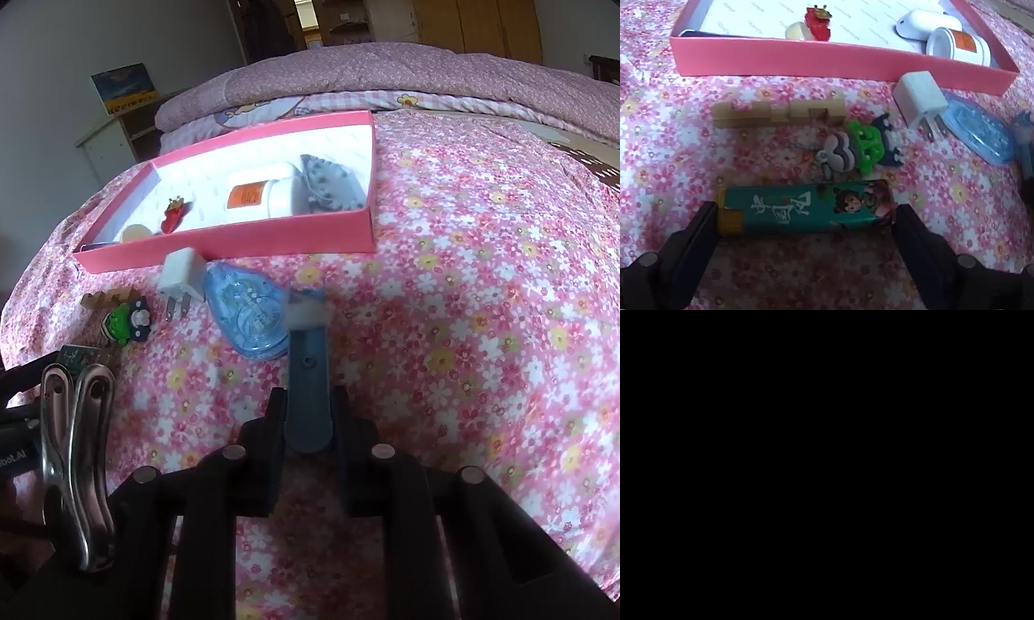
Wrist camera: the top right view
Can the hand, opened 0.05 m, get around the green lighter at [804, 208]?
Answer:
yes
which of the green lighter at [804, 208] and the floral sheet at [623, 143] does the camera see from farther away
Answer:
the floral sheet
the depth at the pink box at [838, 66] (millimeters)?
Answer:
about 168 mm
